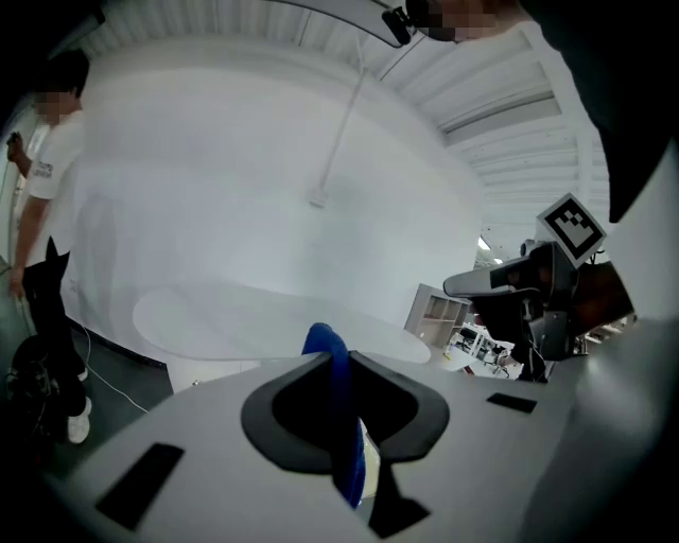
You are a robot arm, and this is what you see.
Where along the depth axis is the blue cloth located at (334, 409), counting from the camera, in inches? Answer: Looks like 3.6in.
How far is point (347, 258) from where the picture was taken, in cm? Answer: 99.7cm or so.
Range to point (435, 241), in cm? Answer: The camera is 126.6cm from point (435, 241).
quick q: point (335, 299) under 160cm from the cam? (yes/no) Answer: yes
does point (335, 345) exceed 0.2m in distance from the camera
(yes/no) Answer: no
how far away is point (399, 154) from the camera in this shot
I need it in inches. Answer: About 38.7in.
